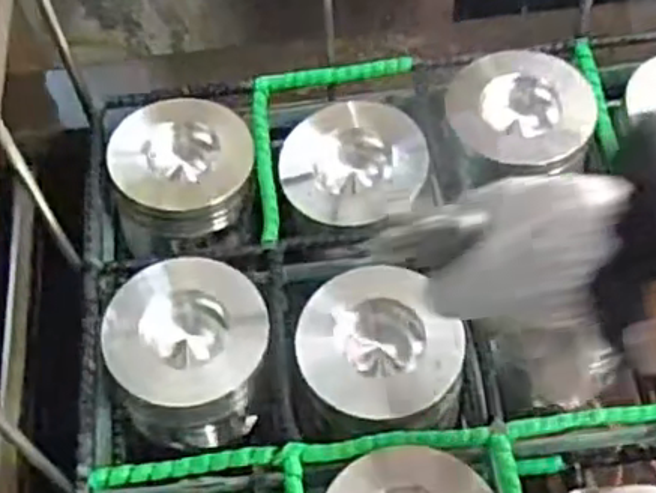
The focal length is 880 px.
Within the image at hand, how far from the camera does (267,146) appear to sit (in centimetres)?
67.3

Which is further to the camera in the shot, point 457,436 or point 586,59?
point 586,59

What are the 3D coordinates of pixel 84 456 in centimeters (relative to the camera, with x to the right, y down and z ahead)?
(-15.5, 13.3, 55.7)

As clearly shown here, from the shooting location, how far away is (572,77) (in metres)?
0.684

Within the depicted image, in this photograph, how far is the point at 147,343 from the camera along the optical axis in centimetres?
59.3

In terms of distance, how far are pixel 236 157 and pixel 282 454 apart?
9.90 inches

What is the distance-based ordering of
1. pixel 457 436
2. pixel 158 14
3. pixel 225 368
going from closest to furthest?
pixel 457 436 < pixel 225 368 < pixel 158 14

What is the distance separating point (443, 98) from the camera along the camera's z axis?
685 millimetres

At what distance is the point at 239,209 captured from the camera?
691 millimetres

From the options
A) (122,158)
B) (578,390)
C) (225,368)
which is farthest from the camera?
(122,158)

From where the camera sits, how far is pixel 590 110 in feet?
2.211

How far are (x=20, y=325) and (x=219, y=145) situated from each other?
0.223 m

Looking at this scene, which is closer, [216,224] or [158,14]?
[216,224]

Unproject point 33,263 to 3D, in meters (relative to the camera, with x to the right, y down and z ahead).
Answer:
(-0.251, 0.015, 0.745)

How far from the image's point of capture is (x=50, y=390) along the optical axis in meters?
0.732

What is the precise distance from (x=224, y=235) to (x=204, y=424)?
0.154 m

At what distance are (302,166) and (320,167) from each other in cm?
1.4

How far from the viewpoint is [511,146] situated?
67.7 centimetres

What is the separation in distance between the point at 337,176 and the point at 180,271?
0.468 ft

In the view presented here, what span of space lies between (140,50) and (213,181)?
75.0cm

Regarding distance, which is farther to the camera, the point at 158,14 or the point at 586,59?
the point at 158,14

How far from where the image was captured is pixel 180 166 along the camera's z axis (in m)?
0.682

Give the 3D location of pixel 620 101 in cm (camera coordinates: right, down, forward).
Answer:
(22.4, -11.1, 67.9)
